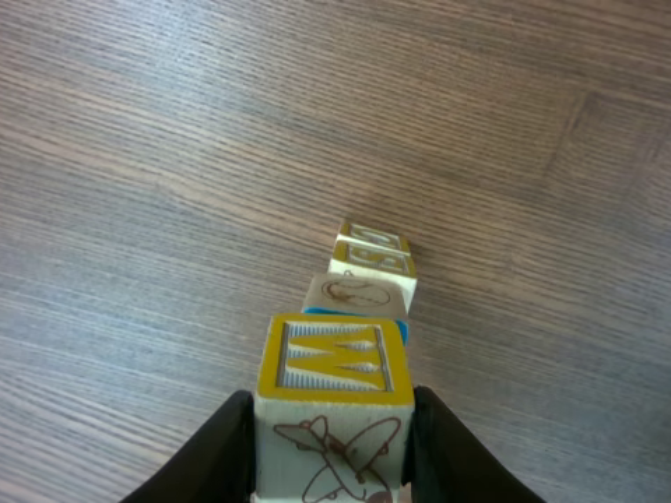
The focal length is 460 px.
Please report the distance between the lens and the point at (373, 222).

20.6 cm

Please report the distance between the lens and the point at (262, 164).

20.3 cm

depth from camera for the point at (600, 76)

18.3 cm

In terms of depth, which comes first from the camera: the point at (489, 23) or the point at (30, 312)?

the point at (489, 23)

What depth does the camera see the point at (291, 282) at?

21.7 cm

